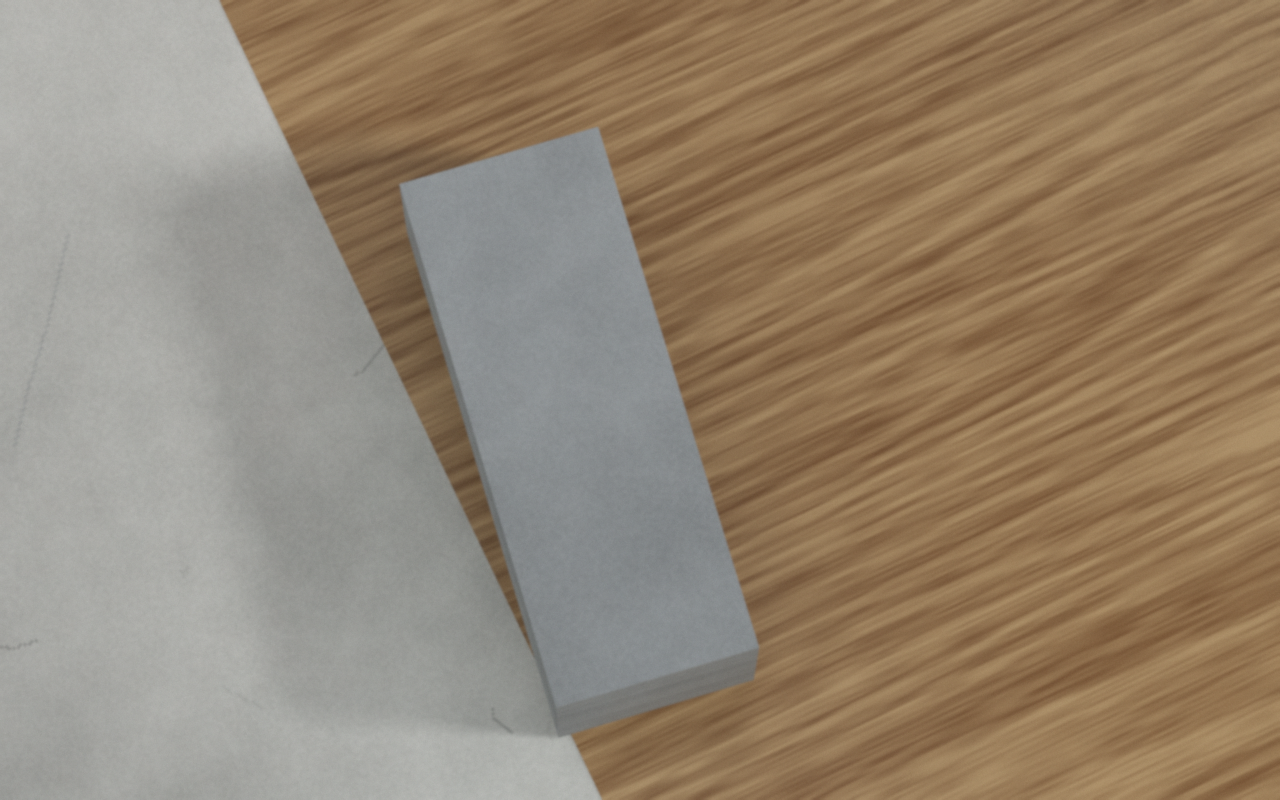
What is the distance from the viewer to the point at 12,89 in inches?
38.90

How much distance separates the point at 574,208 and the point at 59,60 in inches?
4.49

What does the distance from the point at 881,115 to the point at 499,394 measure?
0.104 metres

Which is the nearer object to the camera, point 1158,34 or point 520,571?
point 520,571

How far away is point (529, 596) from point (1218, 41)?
18.1 centimetres

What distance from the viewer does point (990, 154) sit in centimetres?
98.6

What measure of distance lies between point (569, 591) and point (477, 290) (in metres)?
0.059

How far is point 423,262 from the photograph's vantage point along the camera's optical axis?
943 millimetres

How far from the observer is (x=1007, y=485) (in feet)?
3.189

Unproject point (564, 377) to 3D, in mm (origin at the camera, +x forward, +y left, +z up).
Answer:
(938, 14, 4)

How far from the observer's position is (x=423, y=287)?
38.57 inches

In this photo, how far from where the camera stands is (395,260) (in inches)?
38.62

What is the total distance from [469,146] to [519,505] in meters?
0.087

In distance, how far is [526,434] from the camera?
0.936 metres

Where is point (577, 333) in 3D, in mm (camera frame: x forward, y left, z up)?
(940, 12, 12)

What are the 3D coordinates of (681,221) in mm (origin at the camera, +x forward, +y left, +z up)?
(983, -8, 34)

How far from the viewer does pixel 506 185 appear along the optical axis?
0.946 m

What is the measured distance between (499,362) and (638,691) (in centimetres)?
6.6

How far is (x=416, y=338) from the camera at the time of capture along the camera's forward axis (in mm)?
978
